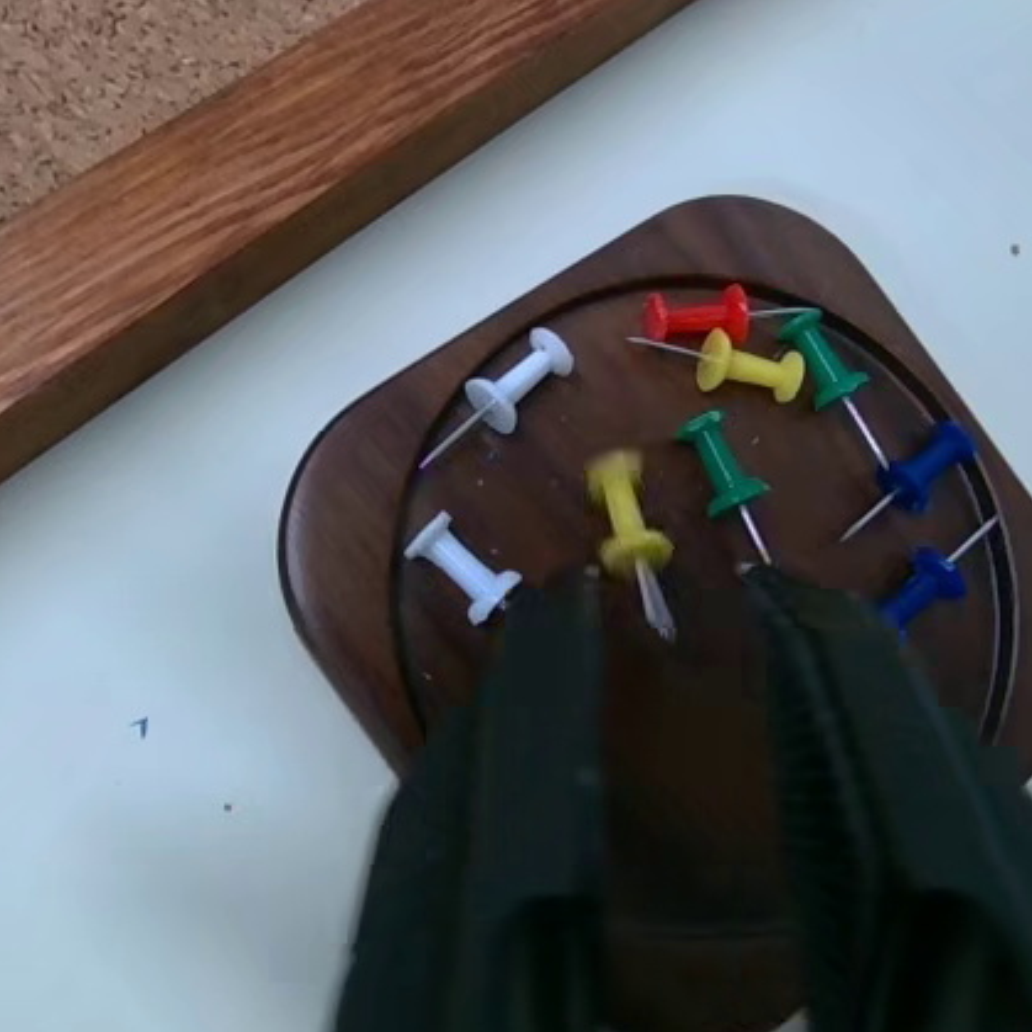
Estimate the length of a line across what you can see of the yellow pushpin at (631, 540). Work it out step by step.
Actual size ≈ 2.5 cm
Opposite edges: (603, 457), (666, 639)
Size in pixels = √((666 − 603)² + (639 − 457)²) = 193 px
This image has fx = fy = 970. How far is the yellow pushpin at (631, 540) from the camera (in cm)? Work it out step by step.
Distance = focal length × actual size / size in pixels = 970 × 2.5 / 193 = 12.6 cm
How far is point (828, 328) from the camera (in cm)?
14.3
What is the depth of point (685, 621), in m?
0.128
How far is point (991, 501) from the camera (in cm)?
14.1
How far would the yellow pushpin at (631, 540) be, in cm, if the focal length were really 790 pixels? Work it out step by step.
Distance = focal length × actual size / size in pixels = 790 × 2.5 / 193 = 10.2 cm
